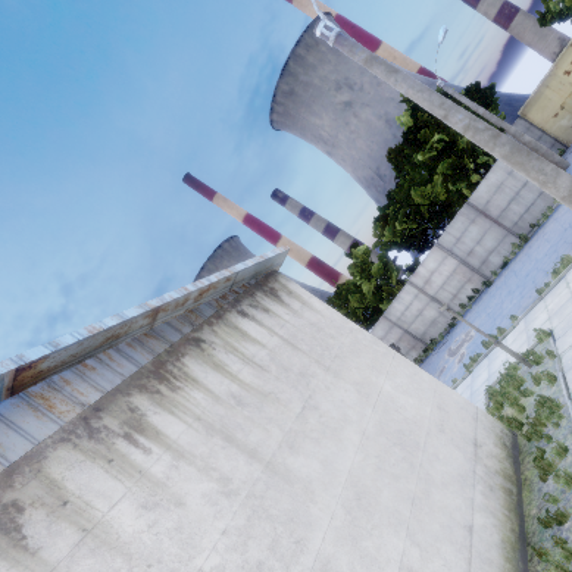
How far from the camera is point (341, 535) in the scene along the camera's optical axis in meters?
6.93

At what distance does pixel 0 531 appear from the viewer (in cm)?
500

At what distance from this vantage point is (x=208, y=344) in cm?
931

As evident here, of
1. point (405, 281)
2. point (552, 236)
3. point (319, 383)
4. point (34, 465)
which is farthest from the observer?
point (405, 281)

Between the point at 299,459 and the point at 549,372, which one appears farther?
the point at 549,372

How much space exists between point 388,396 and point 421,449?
150 cm

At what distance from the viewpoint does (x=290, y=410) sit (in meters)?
8.79

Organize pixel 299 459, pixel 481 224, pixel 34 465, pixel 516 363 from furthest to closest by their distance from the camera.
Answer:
pixel 481 224, pixel 516 363, pixel 299 459, pixel 34 465

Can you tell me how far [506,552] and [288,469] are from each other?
4684mm

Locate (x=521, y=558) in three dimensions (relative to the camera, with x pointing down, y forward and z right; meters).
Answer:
(5.27, 8.29, 4.56)

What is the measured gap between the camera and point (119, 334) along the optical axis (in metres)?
8.03

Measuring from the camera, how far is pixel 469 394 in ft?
57.4

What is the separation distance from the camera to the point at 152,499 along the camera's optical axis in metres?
6.09

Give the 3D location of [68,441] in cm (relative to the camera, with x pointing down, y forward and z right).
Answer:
(217, 627, -299)

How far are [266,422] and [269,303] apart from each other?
394 centimetres

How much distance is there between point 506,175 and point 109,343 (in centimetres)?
2373

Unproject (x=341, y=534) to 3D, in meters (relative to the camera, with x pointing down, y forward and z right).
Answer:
(3.97, 6.95, 0.89)

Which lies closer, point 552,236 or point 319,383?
point 319,383

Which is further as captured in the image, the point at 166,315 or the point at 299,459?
the point at 166,315

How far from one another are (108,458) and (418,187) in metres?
27.5

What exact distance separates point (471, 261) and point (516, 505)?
1973 cm

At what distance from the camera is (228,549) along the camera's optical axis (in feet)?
19.5

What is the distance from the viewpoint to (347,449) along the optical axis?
863 centimetres
